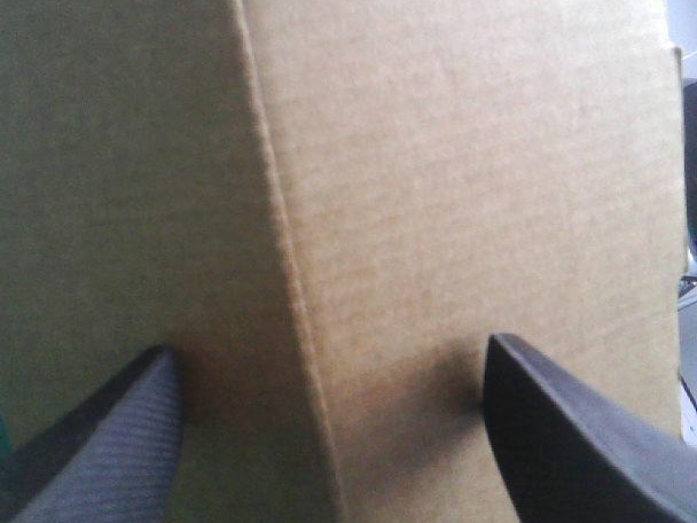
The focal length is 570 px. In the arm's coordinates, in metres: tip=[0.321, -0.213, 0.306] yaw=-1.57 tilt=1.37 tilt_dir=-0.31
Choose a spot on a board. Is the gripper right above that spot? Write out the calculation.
Board: pixel (422, 192)
Going straight down, the gripper lands at: (333, 381)
Error right in the image ~ -0.017 m (as if seen from straight overhead; perspective puts the point's pixel right of the landing spot)
Error up in the image ~ 0.021 m
Image right, in the arm's axes = (cos(yaw), sin(yaw)) = (cos(-1.57), sin(-1.57)) = (0.001, -1.000)
Image up, in the arm's axes = (-sin(yaw), cos(yaw)) = (1.000, 0.001)
Move = error right * image right + error up * image up = -0.017 * (0.001, -1.000) + 0.021 * (1.000, 0.001) = (0.021, 0.017) m
New position = tip + move = (0.321, -0.213) + (0.021, 0.017) = (0.342, -0.196) m
Distance to move = sqrt(0.021**2 + 0.017**2) = 0.027 m
Lined up (within 0.02 m)? 0.027 >= 0.02, so no
